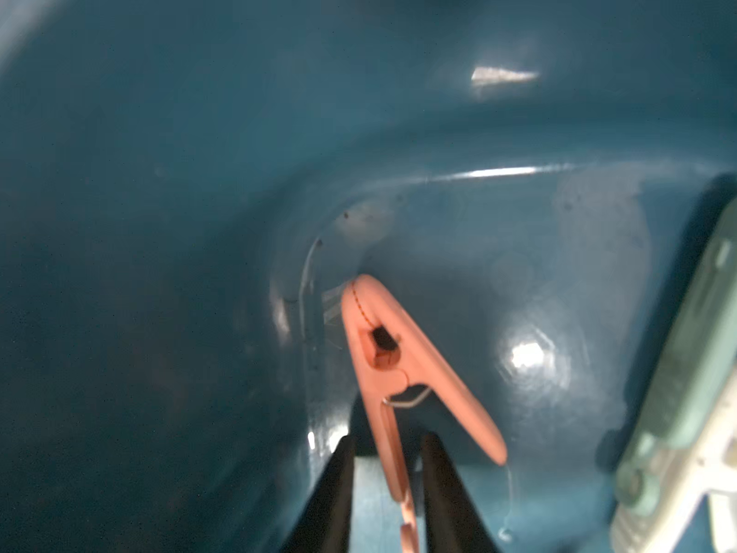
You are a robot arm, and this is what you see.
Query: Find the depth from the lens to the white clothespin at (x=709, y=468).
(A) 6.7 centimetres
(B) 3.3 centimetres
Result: A
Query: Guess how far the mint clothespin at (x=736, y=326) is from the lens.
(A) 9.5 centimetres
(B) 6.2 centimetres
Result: B
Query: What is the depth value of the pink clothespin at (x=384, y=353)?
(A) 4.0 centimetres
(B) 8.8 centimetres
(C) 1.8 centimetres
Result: B
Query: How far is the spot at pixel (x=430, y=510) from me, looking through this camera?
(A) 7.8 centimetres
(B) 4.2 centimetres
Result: A
